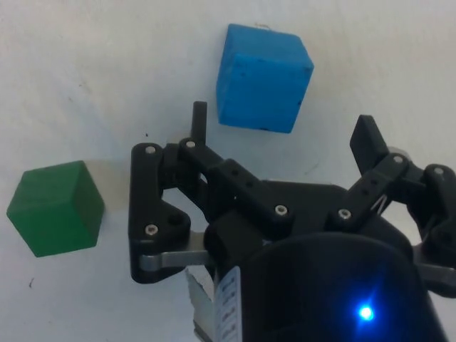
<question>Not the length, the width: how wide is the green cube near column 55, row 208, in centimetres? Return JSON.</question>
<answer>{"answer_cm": 7.4}</answer>
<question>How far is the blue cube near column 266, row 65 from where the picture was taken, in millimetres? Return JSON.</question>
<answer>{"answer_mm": 256}</answer>
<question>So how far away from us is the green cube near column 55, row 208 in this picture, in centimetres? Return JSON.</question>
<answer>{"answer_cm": 31.3}</answer>
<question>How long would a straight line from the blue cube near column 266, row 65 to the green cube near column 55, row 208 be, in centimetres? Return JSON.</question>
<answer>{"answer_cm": 18.0}</answer>
